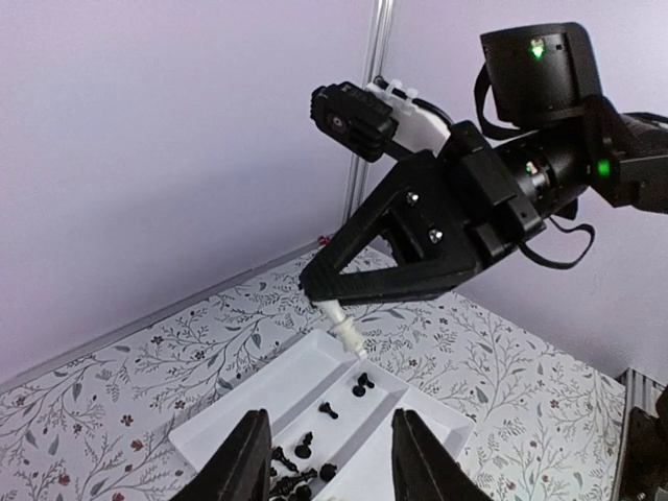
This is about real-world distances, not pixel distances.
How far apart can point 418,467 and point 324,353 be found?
1.491 feet

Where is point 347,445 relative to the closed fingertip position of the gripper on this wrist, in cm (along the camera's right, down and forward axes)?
(1.9, 18.8, 29.0)

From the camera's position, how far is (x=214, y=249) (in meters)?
0.603

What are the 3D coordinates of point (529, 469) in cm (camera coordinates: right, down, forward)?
(26.2, 29.5, 35.6)

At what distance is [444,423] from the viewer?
0.417 m

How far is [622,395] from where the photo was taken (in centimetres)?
46.0

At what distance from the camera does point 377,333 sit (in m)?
0.566

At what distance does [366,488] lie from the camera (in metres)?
0.334

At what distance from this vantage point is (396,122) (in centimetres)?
20.1

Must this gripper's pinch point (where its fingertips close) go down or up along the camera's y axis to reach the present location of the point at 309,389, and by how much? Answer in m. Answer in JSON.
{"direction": "down", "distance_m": 0.141}

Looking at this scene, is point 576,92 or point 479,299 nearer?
point 576,92

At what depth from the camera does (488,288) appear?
707 millimetres

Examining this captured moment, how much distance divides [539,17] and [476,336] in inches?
23.01

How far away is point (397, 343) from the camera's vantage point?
1.803 ft

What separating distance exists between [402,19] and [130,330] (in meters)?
0.778

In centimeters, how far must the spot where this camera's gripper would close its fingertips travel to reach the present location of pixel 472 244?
10.4

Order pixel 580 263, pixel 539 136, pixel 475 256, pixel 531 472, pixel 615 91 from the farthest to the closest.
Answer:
1. pixel 580 263
2. pixel 615 91
3. pixel 531 472
4. pixel 539 136
5. pixel 475 256

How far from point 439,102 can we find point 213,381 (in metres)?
0.639

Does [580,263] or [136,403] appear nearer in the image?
[136,403]

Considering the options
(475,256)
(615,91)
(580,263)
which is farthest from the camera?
(580,263)

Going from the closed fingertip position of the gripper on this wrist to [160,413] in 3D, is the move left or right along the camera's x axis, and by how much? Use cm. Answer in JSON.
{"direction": "left", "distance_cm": 21.5}

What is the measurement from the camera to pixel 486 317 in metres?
0.630

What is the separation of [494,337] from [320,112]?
53.8cm

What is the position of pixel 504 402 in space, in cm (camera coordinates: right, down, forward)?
(26.0, 23.5, 45.6)

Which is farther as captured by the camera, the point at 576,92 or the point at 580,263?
the point at 580,263

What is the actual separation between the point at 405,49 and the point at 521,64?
1.912ft

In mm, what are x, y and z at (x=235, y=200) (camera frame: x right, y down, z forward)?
(-165, -77, 595)
